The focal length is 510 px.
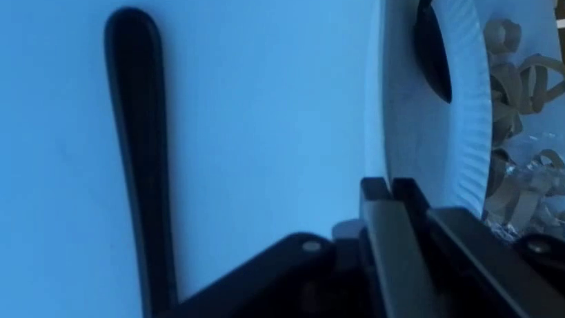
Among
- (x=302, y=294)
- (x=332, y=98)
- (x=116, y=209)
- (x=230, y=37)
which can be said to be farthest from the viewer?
(x=332, y=98)

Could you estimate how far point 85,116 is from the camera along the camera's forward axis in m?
0.151

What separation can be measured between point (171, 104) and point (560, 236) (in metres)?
0.304

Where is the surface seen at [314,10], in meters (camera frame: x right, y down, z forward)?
(0.015, -0.067, 0.224)

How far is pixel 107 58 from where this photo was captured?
0.155m

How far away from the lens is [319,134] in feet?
0.749

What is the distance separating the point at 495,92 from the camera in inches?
14.21

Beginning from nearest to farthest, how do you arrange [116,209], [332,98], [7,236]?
[7,236], [116,209], [332,98]

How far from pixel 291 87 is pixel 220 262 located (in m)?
0.078

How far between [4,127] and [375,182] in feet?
0.352

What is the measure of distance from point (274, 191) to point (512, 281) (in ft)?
0.396

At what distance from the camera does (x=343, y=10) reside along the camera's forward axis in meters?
0.238

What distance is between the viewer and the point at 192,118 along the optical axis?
17.7cm

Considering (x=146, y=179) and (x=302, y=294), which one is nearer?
(x=302, y=294)

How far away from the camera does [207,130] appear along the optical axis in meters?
0.183

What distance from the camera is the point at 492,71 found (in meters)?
0.365

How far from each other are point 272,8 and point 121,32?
0.231ft

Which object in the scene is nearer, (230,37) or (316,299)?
(316,299)

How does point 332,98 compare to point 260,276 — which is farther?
point 332,98

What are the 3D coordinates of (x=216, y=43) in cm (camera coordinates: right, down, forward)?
(-2.4, -4.3, 18.5)

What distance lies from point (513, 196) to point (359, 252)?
0.857ft

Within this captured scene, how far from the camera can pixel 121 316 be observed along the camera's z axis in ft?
0.531

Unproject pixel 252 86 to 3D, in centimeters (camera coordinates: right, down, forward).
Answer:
(-1.2, -2.8, 19.8)
